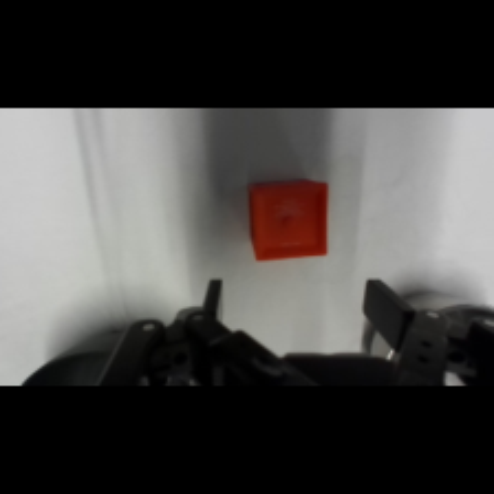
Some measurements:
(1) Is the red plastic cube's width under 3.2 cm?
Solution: no
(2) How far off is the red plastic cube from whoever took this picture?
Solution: 19.9 cm
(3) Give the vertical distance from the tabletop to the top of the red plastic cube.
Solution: 5.2 cm
